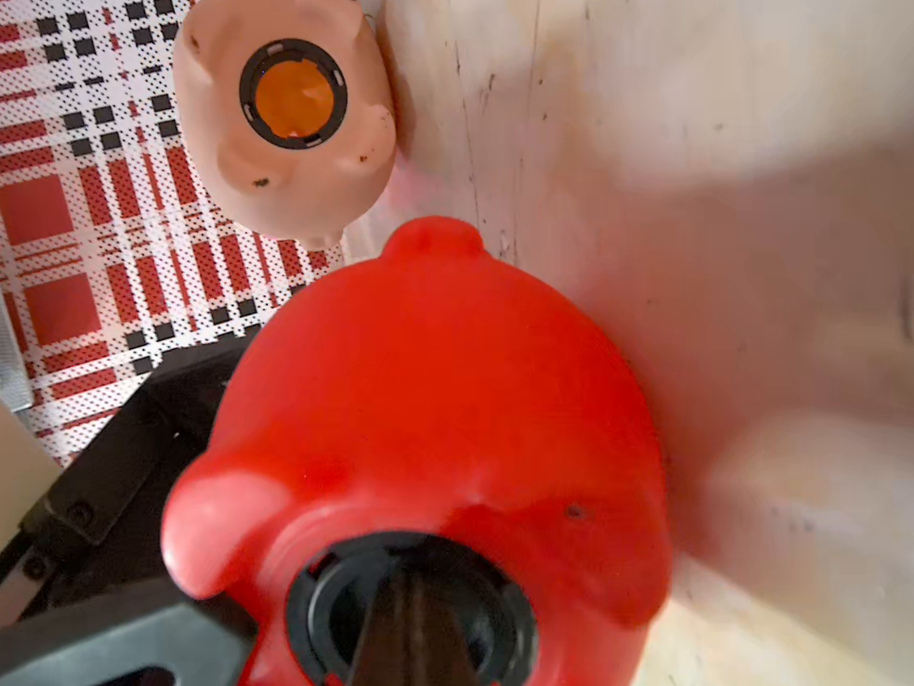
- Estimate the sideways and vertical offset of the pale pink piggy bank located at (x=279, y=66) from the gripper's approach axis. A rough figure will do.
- left 0.06 m / up 0.07 m
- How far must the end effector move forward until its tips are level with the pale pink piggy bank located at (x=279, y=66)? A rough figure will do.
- 0.19 m
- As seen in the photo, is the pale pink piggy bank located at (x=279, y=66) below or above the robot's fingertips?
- above
